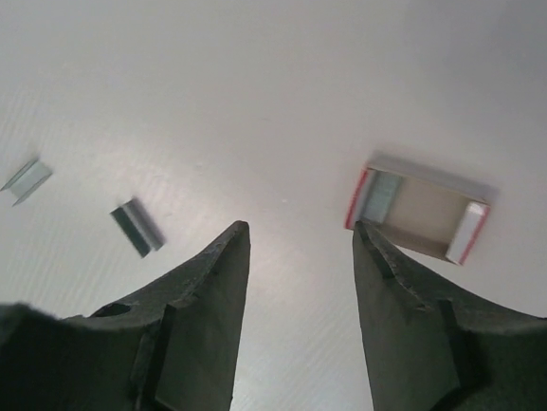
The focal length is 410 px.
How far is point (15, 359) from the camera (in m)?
0.033
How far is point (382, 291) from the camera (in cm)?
9.5
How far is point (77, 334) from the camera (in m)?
0.040
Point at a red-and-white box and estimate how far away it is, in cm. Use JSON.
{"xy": [423, 204], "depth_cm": 22.4}
